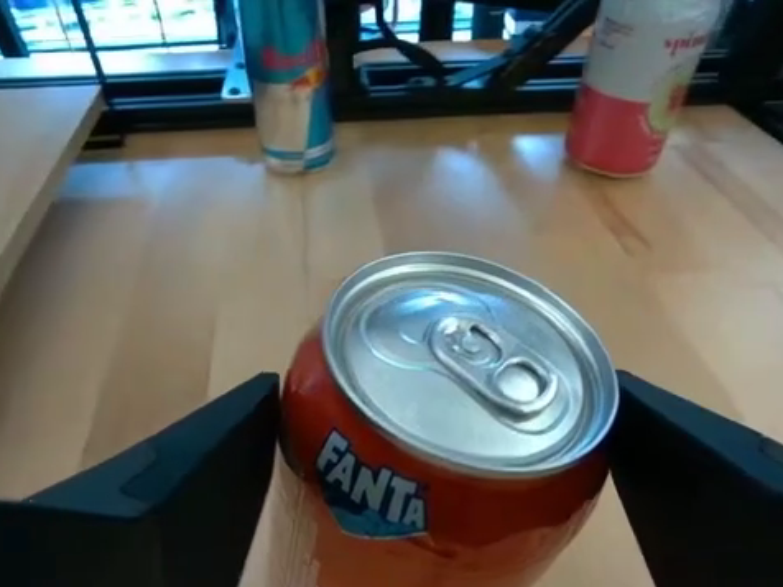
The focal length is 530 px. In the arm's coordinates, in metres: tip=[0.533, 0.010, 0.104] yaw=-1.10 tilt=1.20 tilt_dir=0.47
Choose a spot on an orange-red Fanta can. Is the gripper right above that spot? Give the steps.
Orange-red Fanta can: at (446, 410)
Going straight down, the gripper lands at: (425, 395)
Gap right in the picture ≈ 0.000 m
Gap up in the picture ≈ -0.019 m
Picture right, in the arm's axes = (cos(yaw), sin(yaw)) = (cos(-1.10), sin(-1.10)) = (0.454, -0.891)
Picture up, in the arm's axes = (-sin(yaw), cos(yaw)) = (0.891, 0.454)
Move = gap right × picture right + gap up × picture up = 0.000 × (0.454, -0.891) + (-0.019) × (0.891, 0.454) = (-0.017, -0.009) m
New position = tip + move = (0.533, 0.010) + (-0.017, -0.009) = (0.516, 0.001) m
Distance to move = √((-0.017)² + (-0.009)²) = 0.019 m
Lined up (within 0.02 m)? 0.019 < 0.02, so yes
